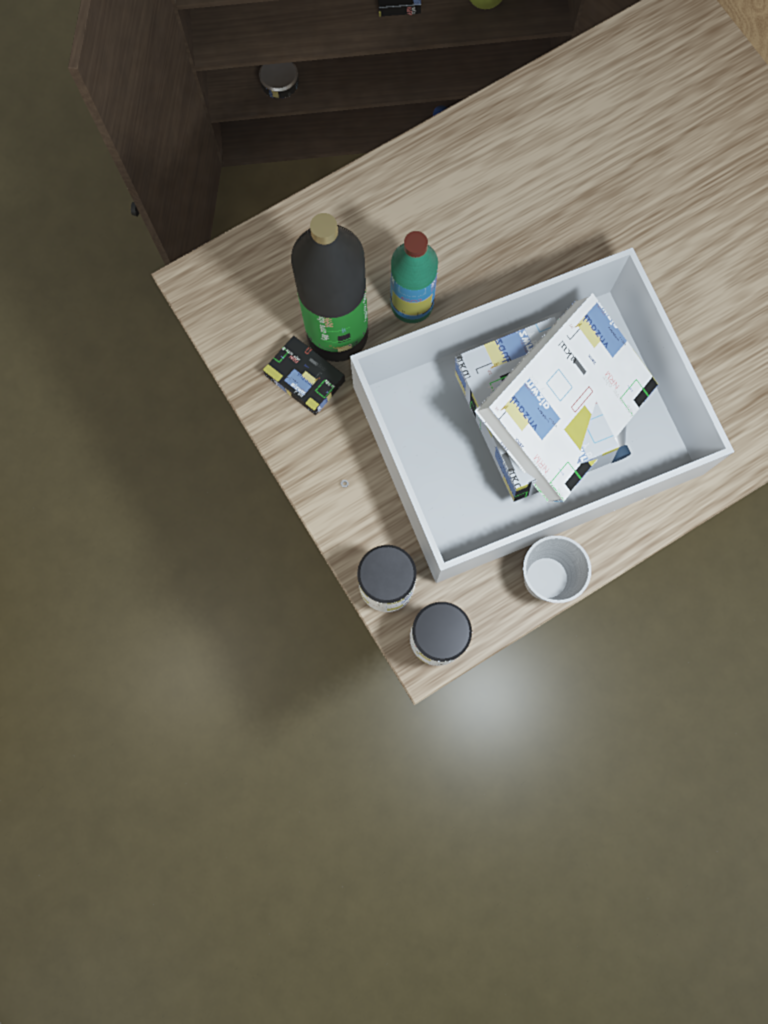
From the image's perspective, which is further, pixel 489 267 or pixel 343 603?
pixel 343 603

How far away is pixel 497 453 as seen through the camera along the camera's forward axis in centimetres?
125.5

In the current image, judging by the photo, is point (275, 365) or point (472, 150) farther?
point (472, 150)

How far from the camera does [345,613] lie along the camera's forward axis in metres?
2.11

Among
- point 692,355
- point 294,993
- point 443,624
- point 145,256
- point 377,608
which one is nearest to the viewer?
point 443,624

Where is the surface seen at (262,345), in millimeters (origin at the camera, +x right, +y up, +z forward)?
(-173, 236, 1378)

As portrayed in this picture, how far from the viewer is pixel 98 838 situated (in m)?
2.02

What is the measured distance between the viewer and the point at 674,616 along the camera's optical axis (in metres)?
2.10

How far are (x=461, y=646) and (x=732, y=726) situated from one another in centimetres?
112.5

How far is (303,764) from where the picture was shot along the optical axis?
2.04 meters

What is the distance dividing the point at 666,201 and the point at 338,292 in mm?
575

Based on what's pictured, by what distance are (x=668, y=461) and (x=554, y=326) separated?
256mm

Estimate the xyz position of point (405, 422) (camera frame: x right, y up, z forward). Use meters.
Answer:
(0.030, 0.125, 1.351)

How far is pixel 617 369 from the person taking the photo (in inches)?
49.74

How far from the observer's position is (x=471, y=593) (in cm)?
130.6

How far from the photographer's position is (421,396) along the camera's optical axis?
1359 millimetres

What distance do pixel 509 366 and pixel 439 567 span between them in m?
0.28
